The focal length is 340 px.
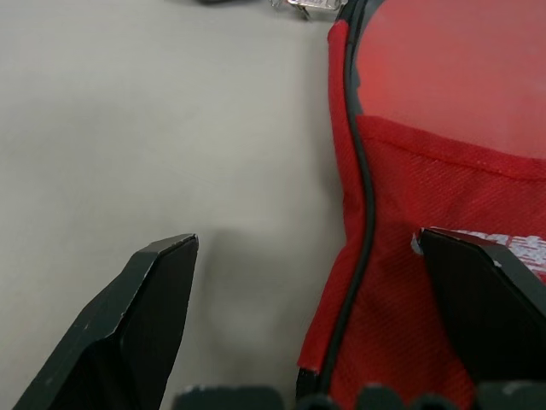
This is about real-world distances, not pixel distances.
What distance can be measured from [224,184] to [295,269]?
4.2cm

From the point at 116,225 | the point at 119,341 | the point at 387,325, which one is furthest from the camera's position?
the point at 116,225

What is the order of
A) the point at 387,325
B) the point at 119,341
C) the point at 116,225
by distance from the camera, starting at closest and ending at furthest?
the point at 119,341, the point at 387,325, the point at 116,225

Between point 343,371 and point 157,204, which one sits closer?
point 343,371

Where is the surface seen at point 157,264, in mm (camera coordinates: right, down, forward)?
(-24, 12, 73)

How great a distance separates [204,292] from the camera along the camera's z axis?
110 mm

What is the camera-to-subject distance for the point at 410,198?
0.105m

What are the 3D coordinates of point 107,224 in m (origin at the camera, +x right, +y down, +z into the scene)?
(-0.058, 0.006, 0.120)

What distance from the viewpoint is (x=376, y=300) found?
0.090 m

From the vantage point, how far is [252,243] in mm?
119

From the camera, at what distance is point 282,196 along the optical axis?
0.421 feet

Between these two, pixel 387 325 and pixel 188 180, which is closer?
pixel 387 325

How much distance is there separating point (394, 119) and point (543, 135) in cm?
6.7

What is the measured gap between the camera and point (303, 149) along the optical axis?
138 millimetres

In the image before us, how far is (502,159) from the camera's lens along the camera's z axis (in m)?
0.111

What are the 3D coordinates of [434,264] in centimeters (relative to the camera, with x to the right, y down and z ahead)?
(4.4, 1.5, 8.9)

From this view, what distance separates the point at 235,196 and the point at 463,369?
8.8 centimetres

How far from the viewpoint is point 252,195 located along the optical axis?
12.8cm

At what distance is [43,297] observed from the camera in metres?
0.108

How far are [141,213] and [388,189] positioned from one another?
8.6cm

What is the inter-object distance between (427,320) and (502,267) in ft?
0.094

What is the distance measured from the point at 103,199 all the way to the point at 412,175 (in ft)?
0.358

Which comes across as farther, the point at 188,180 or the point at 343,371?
the point at 188,180
